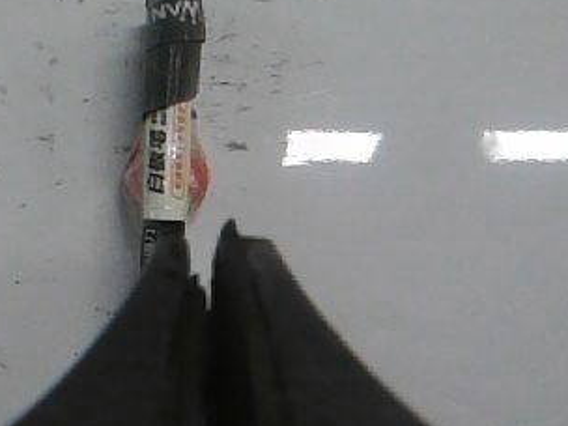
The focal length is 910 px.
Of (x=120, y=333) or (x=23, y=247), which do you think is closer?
(x=120, y=333)

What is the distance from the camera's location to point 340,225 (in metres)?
0.33

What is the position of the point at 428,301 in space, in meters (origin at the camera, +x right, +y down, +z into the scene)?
(0.051, 0.031, 0.336)

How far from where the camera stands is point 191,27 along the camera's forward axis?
301mm

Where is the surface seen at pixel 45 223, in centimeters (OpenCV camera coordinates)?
(-8.4, 0.4, 32.3)

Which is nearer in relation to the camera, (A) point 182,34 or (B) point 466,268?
(A) point 182,34

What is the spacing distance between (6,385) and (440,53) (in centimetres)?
19.4

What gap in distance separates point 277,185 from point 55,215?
8.0 centimetres

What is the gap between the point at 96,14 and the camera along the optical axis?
32.4 centimetres

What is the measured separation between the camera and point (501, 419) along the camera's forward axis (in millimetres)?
338

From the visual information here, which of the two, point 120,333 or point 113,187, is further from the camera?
point 113,187

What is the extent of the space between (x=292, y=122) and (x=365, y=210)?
41 millimetres

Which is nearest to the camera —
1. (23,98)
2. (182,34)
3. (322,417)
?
(322,417)

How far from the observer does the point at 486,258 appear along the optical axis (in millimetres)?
337

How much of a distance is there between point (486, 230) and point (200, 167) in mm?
104

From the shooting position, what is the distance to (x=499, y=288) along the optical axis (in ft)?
1.11

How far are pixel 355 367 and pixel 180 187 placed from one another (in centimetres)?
22.2

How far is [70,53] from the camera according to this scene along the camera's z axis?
323 mm

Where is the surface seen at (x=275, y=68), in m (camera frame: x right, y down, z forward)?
(-0.003, -0.052, 0.330)

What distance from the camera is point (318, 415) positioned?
78 mm

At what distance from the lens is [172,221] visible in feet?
1.01

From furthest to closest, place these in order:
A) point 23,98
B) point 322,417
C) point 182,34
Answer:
point 23,98, point 182,34, point 322,417

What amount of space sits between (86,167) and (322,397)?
0.834 ft
